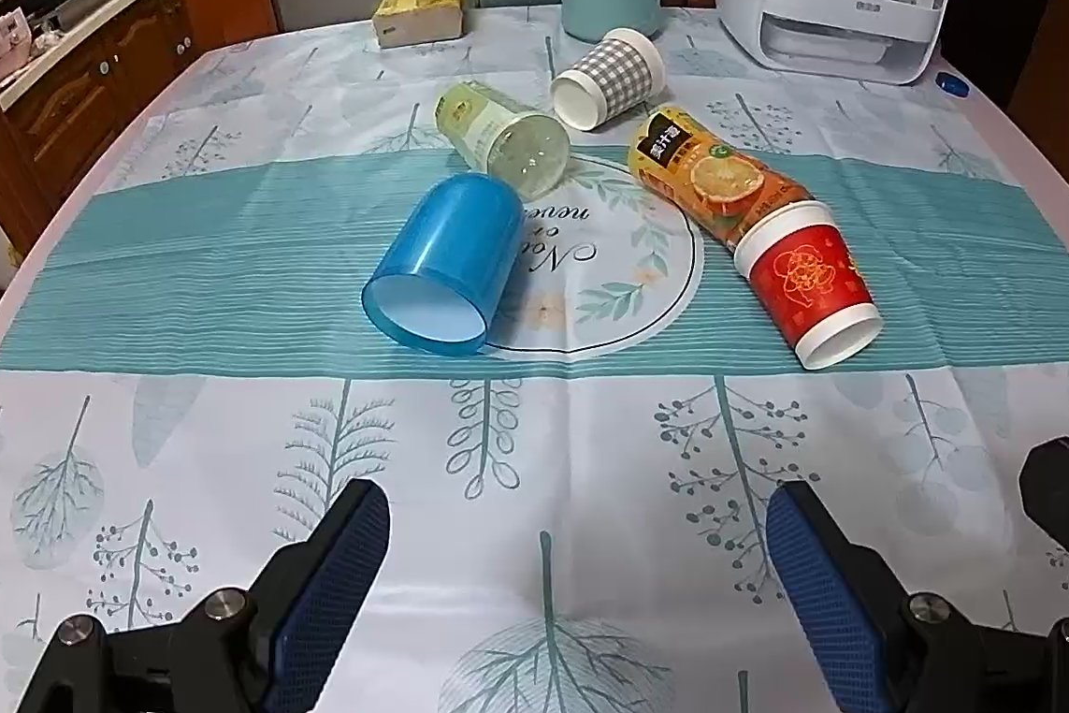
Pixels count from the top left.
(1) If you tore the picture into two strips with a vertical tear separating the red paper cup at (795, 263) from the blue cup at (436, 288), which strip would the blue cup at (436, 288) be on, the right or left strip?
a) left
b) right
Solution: a) left
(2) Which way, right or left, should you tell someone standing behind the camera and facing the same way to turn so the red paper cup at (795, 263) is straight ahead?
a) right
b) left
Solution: a) right
